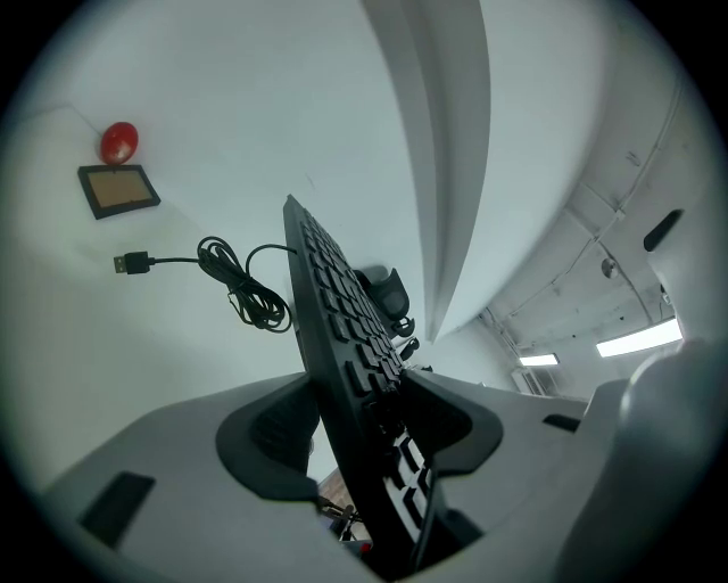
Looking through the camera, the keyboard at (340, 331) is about 10.4 cm away.
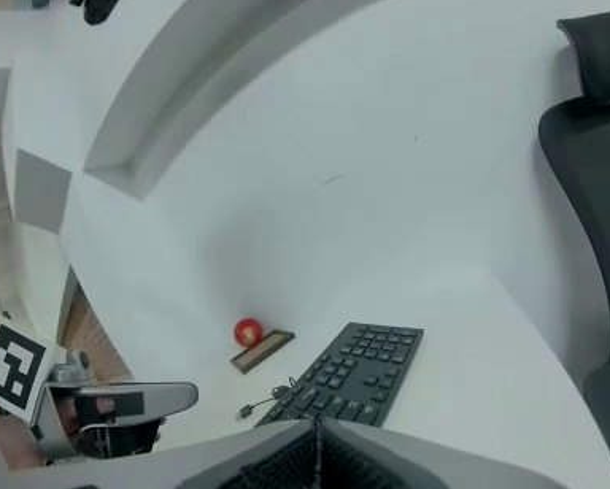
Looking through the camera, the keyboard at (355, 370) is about 25.8 cm away.
